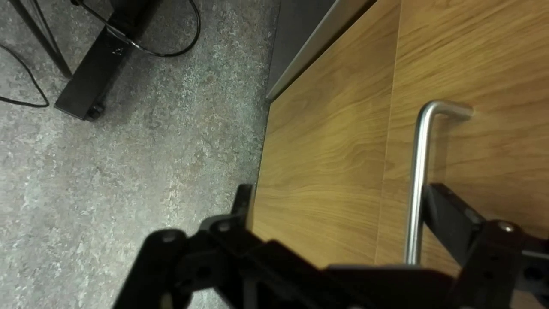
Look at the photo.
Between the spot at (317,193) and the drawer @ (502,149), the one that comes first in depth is the drawer @ (502,149).
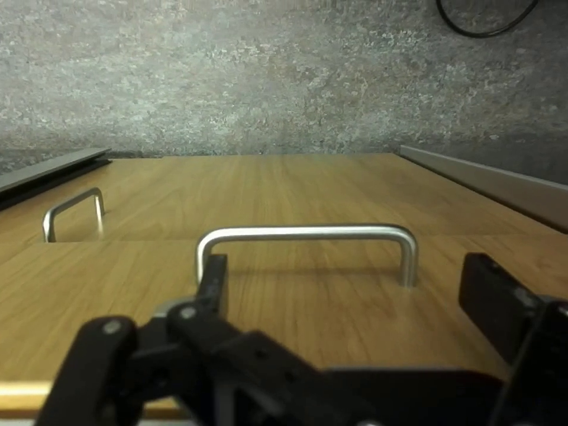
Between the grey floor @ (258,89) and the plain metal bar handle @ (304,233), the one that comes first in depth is the plain metal bar handle.
